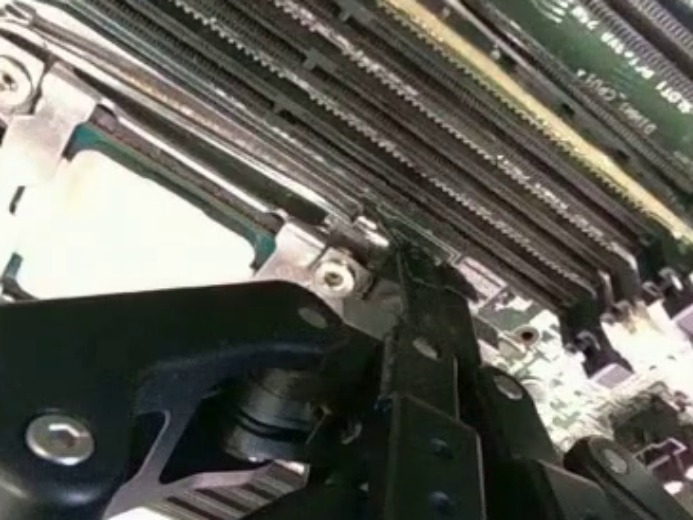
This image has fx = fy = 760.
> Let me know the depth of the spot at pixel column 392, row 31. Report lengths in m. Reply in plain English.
Roughly 0.127 m from the viewpoint.
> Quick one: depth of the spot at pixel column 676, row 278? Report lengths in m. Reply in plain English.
It's roughly 0.137 m from the lens.
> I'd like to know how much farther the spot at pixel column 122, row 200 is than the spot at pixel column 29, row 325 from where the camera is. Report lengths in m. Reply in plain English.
Close to 0.065 m.
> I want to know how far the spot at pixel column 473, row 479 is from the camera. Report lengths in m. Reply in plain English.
Close to 0.086 m.
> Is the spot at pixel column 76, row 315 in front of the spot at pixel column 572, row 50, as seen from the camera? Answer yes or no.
Yes
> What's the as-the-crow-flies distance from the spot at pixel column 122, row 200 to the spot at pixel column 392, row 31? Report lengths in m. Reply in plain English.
Close to 0.060 m.
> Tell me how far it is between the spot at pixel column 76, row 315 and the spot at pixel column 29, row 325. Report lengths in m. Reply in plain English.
Looks like 0.006 m.
